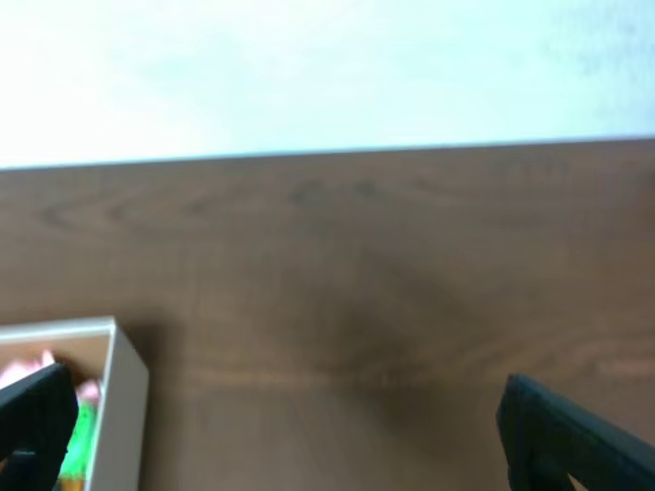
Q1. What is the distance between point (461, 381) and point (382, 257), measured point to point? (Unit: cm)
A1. 16 cm

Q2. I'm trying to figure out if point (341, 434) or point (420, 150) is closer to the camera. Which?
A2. Point (341, 434)

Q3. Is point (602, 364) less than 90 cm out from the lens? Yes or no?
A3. Yes

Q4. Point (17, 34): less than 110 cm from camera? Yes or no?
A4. Yes

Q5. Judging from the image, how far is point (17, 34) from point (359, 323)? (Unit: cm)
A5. 50 cm

